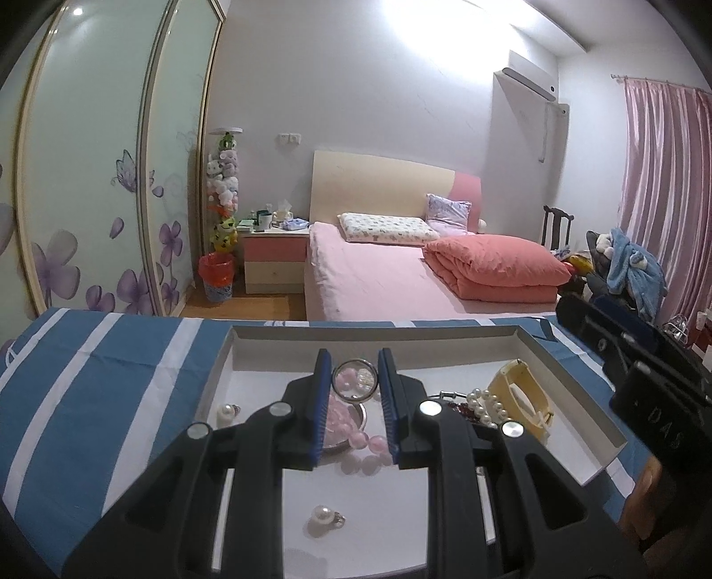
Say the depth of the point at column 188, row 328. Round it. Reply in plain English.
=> The point at column 188, row 328 is at a depth of 27 cm.
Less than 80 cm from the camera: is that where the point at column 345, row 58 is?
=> No
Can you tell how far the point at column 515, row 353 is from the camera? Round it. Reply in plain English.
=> The z-distance from the camera to the point at column 515, row 353 is 28 cm.
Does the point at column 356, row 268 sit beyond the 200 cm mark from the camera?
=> No
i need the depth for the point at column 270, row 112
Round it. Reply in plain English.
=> From the lens, the point at column 270, row 112 is about 165 cm away.
